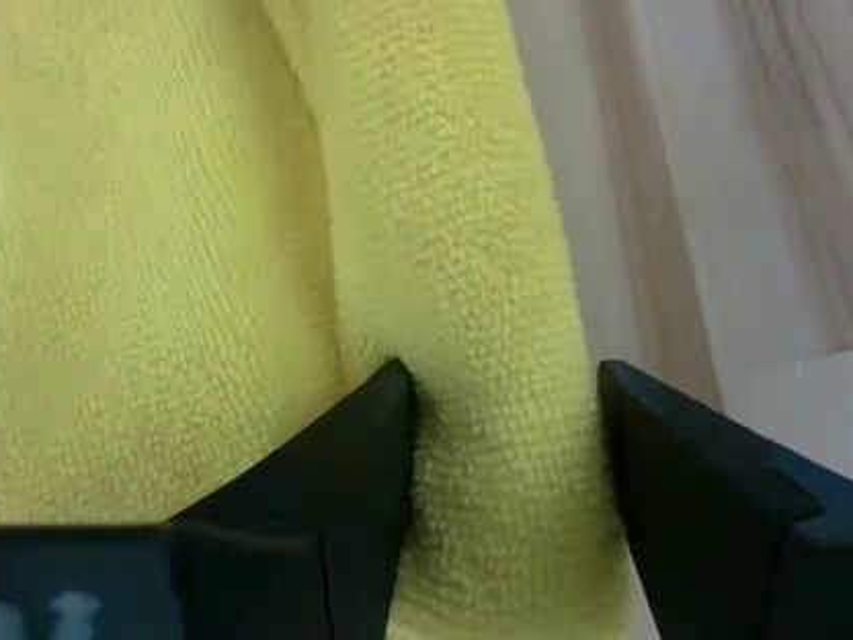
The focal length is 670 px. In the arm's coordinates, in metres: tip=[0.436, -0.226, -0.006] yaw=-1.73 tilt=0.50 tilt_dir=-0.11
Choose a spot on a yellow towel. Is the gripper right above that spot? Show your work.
Yellow towel: at (187, 253)
Spot straight below the gripper: (499, 393)
Error right in the image ≈ -0.056 m
Error up in the image ≈ 0.025 m
Image right, in the arm's axes = (cos(yaw), sin(yaw)) = (cos(-1.73), sin(-1.73)) = (-0.159, -0.987)
Image up, in the arm's axes = (-sin(yaw), cos(yaw)) = (0.987, -0.159)
Move = error right × image right + error up × image up = -0.056 × (-0.159, -0.987) + 0.025 × (0.987, -0.159) = (0.034, 0.051) m
Target = tip + move = (0.436, -0.226) + (0.034, 0.051) = (0.470, -0.175) m
Length of the move = √(0.034² + 0.051²) = 0.061 m
Lined up (within 0.02 m)? 0.061 ≥ 0.02, so no
